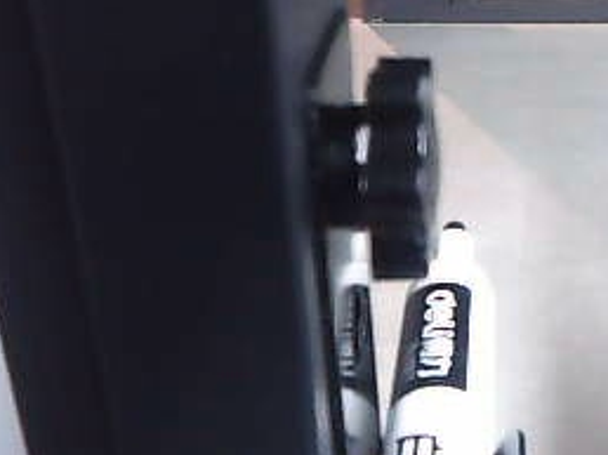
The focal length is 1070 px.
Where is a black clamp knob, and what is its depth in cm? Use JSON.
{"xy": [378, 147], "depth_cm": 9.7}
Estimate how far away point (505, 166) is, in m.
1.998
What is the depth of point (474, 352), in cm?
14.4
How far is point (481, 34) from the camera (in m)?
2.636
